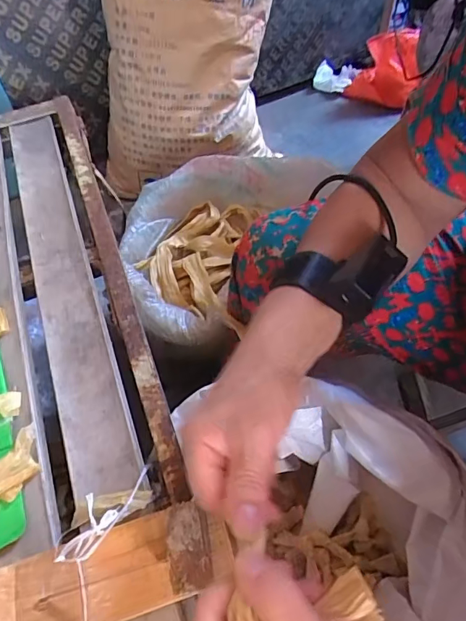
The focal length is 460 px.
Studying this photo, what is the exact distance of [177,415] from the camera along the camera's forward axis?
1.468 feet

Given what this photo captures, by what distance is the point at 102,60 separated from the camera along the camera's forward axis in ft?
3.686

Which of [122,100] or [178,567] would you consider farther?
[122,100]

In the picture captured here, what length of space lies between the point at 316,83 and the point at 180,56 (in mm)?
612

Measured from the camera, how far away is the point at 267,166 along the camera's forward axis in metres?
0.710

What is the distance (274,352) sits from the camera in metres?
0.299

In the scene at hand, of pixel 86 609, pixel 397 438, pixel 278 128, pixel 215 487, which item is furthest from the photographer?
pixel 278 128

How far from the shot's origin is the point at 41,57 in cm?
107.0

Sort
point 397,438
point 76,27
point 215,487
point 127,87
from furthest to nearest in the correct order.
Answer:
point 76,27
point 127,87
point 397,438
point 215,487

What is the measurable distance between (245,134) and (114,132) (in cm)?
30.6

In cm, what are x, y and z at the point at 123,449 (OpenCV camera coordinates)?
(-9.3, 11.8, 39.0)

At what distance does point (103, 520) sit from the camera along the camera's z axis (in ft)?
1.105

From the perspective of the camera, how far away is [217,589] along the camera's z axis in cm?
22.9

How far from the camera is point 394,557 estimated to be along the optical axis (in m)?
0.552

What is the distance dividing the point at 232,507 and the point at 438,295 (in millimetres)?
291

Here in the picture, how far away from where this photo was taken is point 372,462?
0.449 m

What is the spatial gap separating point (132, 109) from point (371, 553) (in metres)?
0.893

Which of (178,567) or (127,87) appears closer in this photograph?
(178,567)

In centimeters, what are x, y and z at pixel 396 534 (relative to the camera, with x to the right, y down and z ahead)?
(20.2, 27.7, 56.7)

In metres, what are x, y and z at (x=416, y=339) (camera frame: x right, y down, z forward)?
(0.182, 0.028, 0.455)

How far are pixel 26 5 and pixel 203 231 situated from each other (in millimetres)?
754

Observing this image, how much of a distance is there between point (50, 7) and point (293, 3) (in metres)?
0.640

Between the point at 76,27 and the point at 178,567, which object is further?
the point at 76,27
